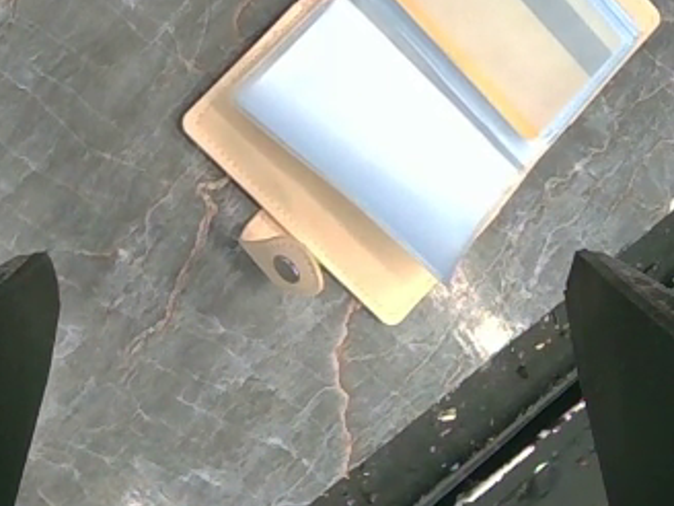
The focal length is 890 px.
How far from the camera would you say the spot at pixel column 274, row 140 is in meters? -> Roughly 0.302 metres.
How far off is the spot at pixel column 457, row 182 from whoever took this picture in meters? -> Roughly 0.312 metres.
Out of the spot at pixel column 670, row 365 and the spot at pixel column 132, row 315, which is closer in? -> The spot at pixel column 670, row 365.
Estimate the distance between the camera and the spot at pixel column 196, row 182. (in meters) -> Roughly 0.301 metres.
